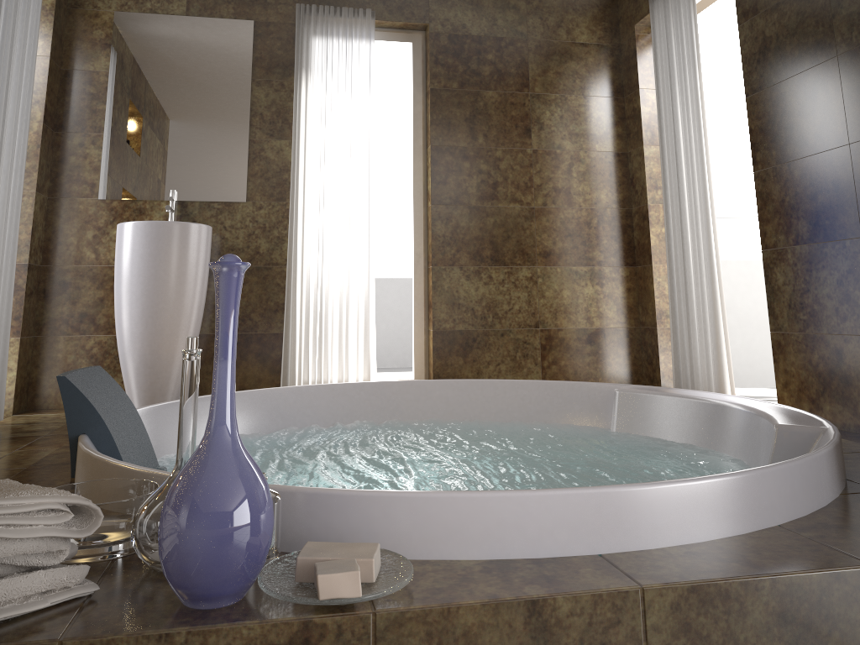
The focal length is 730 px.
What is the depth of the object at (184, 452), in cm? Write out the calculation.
Edges: (200, 348), (141, 559)
Physical size ≈ 31.0 cm
Size in pixels = √((200 - 141)² + (559 - 348)²) = 219 px
Depth = focal length · physical size / size in pixels = 730 · 31.0 / 219 = 103.3 cm
